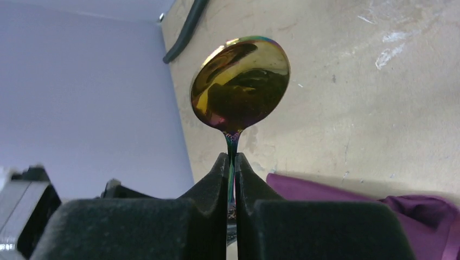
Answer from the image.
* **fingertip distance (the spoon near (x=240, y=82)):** 2.1 in
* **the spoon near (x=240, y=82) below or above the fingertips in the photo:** above
